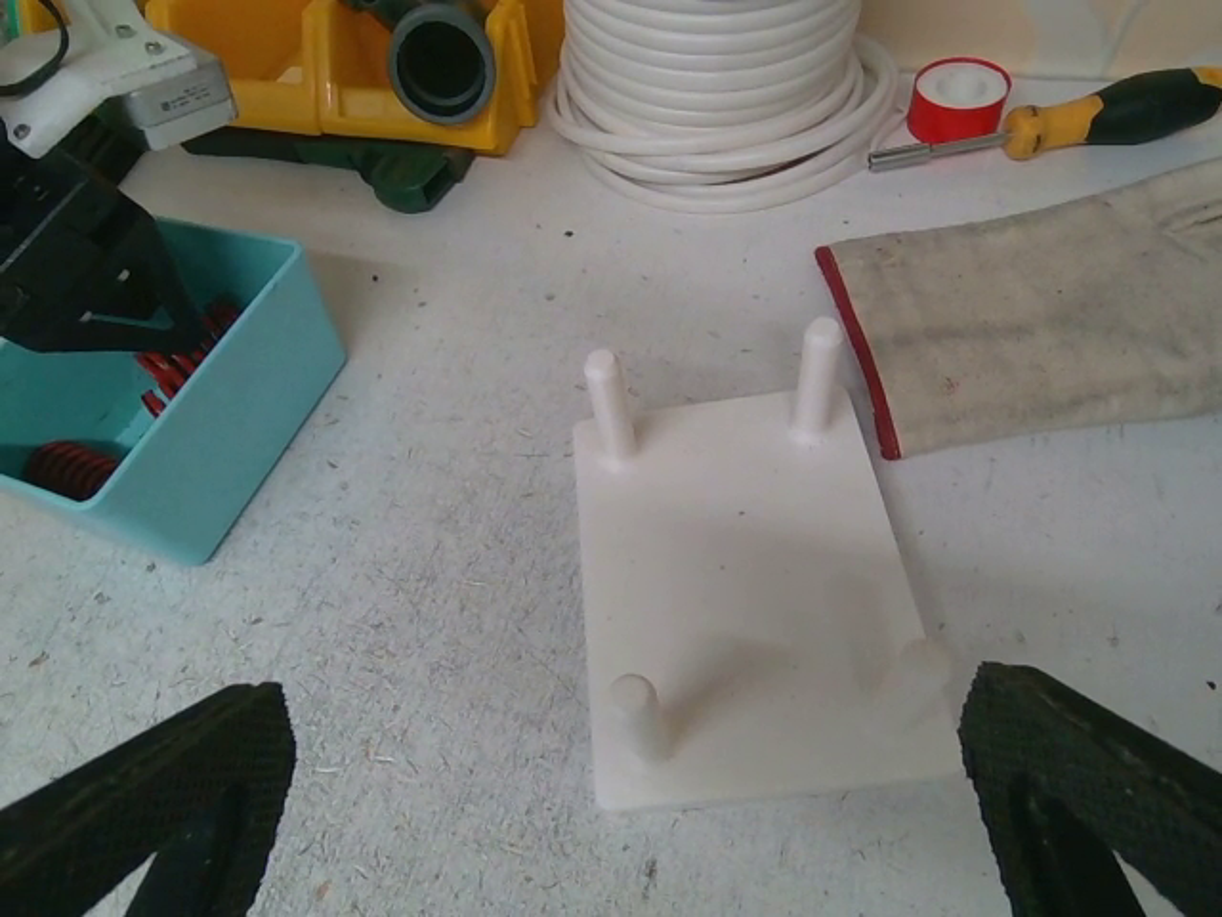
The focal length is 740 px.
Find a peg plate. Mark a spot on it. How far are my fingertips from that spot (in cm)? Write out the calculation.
Where the fingertips would meet: pixel (612, 711), depth ≈ 9.6 cm
Peg plate: pixel (745, 575), depth ≈ 27.8 cm
Forward = object depth - fingertip depth = 27.8 - 9.6 = 18.2 cm
Right of the fingertips ≈ 5.1 cm
Down from the fingertips ≈ 1.2 cm
Total distance = √(forward² + right² + down²) = √(18.2² + 5.1² + 1.2²) = 18.9 cm
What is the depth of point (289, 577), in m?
0.319
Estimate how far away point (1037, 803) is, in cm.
8.0
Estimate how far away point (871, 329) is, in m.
0.334
